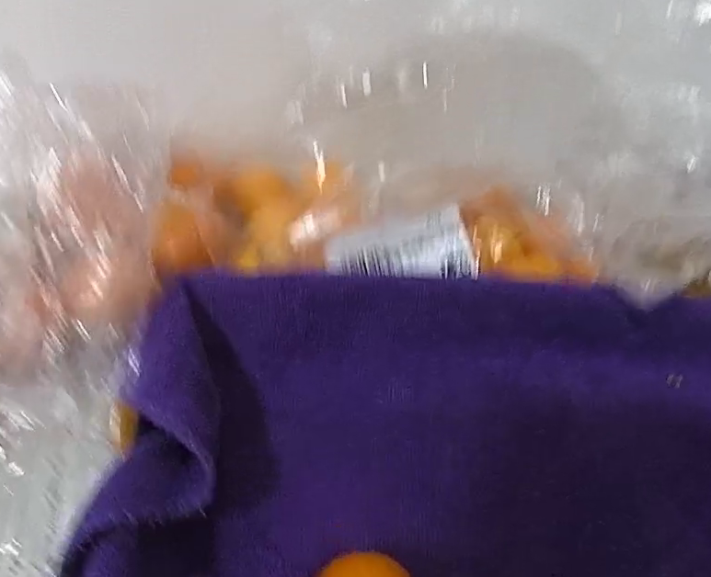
**quick q: the purple towel @ [555, 450] under 29 cm from the cam?**
Yep.

**How far off is the point at [510, 289] from whoever took this picture?**
20.8 cm.

**Depth-wise, how much farther is the point at [20, 45] than the point at [181, 458]?**
8.8 cm.

**Depth-wise, how much farther is the point at [331, 145] than the point at [41, 360]?**
6.3 cm.

